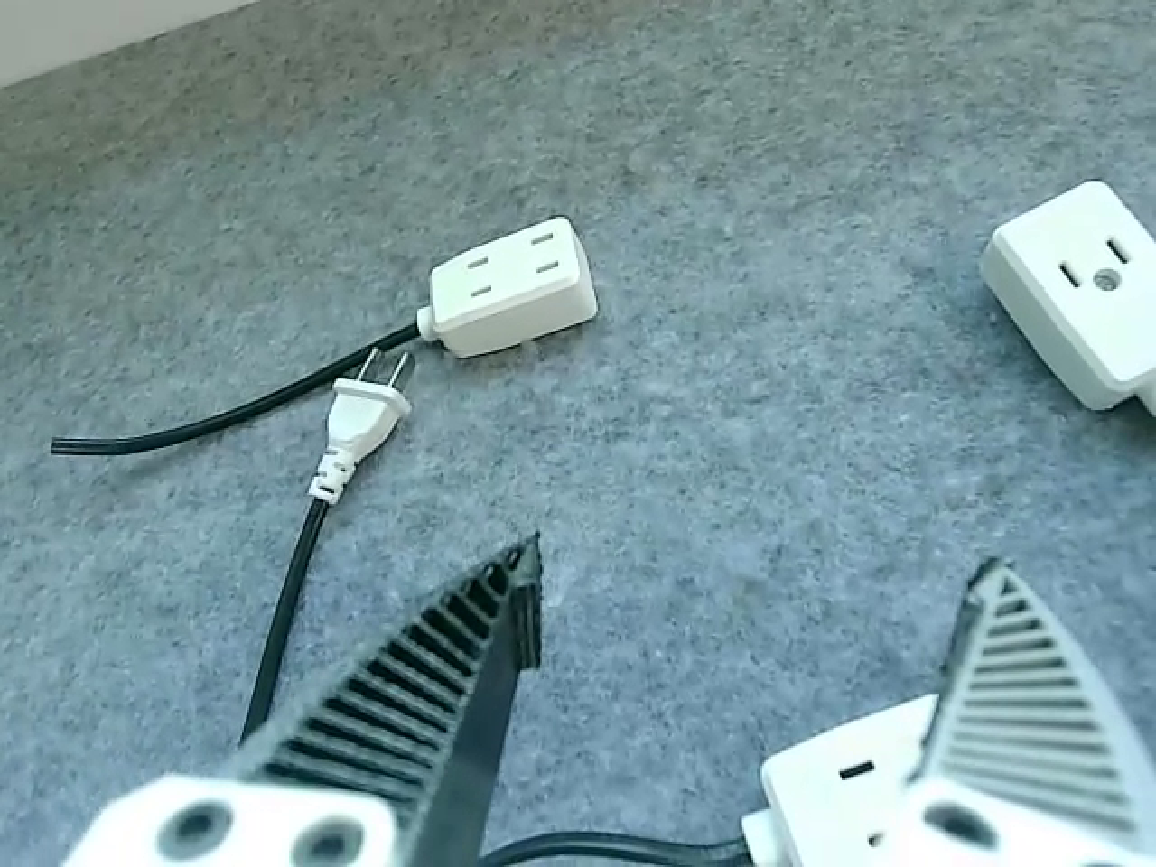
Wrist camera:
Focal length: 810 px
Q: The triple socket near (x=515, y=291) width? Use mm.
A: 31 mm
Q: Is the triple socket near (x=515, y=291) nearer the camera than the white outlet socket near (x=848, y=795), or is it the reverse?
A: the white outlet socket
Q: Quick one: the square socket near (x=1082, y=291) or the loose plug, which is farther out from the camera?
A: the loose plug
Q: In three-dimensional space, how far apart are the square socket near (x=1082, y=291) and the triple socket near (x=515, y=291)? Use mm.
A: 142 mm
